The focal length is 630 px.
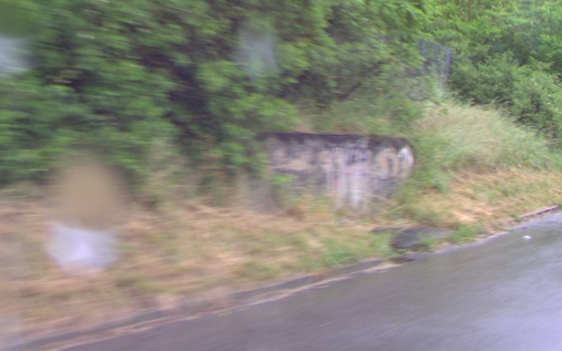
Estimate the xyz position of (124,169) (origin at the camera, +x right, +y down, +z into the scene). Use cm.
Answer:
(-144, -5, 576)

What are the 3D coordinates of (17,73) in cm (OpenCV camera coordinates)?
(-204, -76, 465)

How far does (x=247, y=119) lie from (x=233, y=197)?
1.80 meters

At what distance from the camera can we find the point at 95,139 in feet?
17.7

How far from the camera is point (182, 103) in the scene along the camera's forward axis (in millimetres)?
7251

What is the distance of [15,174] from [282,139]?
12.3 ft

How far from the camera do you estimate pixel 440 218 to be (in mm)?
9471

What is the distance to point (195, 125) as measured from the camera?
24.3ft

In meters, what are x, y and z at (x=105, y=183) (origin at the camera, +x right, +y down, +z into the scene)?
(-1.60, 0.08, 5.63)

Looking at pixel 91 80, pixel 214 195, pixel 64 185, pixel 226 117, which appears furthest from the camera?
pixel 226 117

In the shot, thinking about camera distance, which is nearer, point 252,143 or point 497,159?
point 252,143

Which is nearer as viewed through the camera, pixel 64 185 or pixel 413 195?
pixel 64 185

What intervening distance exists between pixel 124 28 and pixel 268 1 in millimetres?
2707

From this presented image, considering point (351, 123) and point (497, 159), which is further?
point (497, 159)

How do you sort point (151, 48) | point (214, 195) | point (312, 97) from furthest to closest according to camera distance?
point (312, 97) > point (214, 195) > point (151, 48)

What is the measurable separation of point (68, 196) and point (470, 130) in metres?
9.01

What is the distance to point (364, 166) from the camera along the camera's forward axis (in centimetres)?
954

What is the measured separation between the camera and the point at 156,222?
18.7 feet

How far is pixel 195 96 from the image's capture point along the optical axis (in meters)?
7.12

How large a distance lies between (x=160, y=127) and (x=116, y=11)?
137cm

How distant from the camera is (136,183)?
226 inches

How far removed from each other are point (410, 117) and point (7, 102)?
7.30 m

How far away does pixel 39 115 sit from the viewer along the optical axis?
4.87 meters
